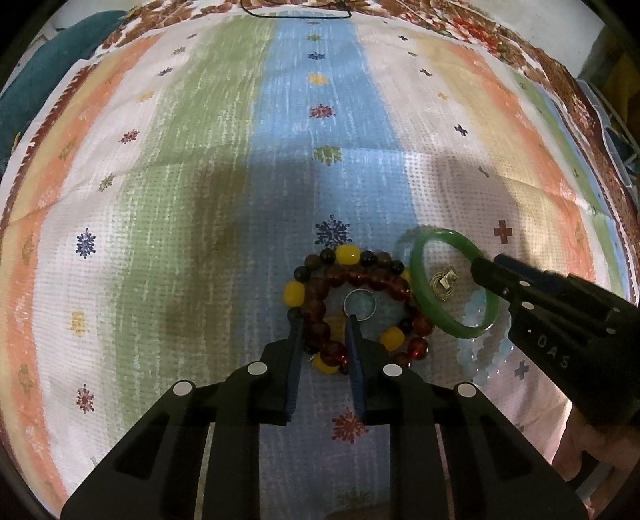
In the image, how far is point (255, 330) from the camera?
0.126 m

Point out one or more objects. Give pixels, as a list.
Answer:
- small silver ring (360, 304)
- pale blue bead bracelet (490, 368)
- green jade-like bangle (420, 276)

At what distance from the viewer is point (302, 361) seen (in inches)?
4.92

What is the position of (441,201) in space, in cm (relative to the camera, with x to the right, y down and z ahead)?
(8.6, -4.6, 16.2)

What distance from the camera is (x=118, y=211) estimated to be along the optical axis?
0.434ft

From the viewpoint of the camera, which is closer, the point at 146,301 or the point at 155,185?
the point at 146,301

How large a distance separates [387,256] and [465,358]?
8.6 centimetres

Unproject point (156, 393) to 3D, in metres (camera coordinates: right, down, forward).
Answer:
(-0.097, 0.075, 0.103)

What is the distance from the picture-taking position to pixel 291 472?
0.101 metres

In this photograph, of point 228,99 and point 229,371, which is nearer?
point 229,371

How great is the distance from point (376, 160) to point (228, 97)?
14.8 cm

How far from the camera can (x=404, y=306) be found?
139 millimetres

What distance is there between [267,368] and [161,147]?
0.191 m

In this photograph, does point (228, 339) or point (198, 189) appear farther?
point (198, 189)

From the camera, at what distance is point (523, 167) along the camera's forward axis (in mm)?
195

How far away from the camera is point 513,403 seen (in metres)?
0.125

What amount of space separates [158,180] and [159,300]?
0.294 ft

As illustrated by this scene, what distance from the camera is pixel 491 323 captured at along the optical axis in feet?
0.394
